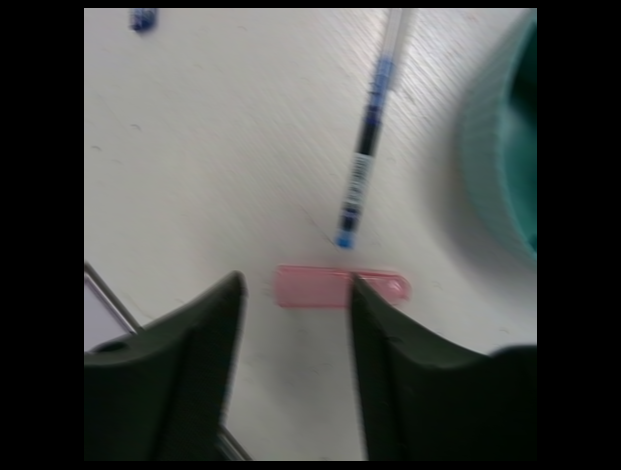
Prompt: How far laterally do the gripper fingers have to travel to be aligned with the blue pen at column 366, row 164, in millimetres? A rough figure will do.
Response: Estimate: 39 millimetres to the right.

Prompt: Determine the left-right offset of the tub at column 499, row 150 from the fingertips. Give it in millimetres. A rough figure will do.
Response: Approximately 70 millimetres to the right.

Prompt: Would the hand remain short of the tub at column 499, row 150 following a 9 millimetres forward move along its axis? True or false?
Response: True

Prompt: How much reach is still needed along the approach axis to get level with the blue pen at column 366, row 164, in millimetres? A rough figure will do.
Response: About 92 millimetres along the axis.

